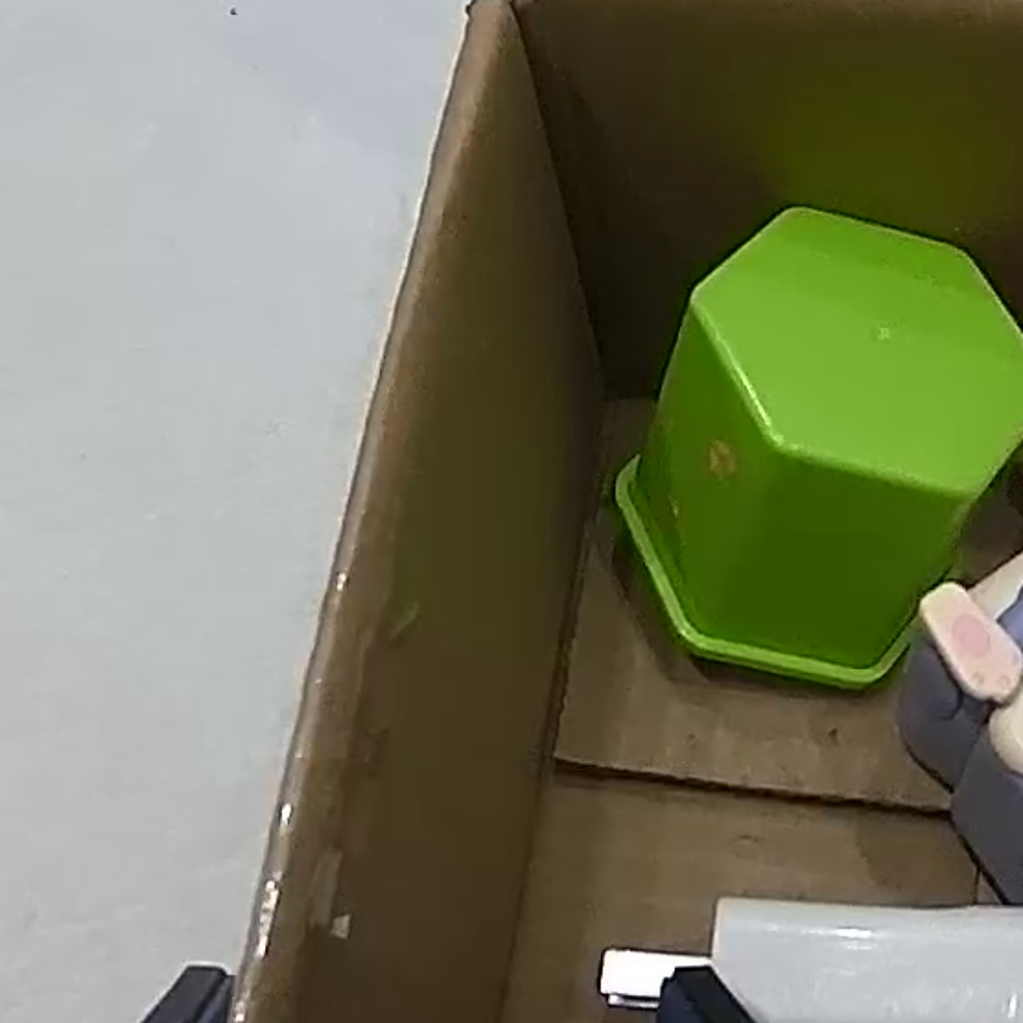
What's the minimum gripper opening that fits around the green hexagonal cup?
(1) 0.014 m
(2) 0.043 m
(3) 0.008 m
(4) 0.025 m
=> (2) 0.043 m
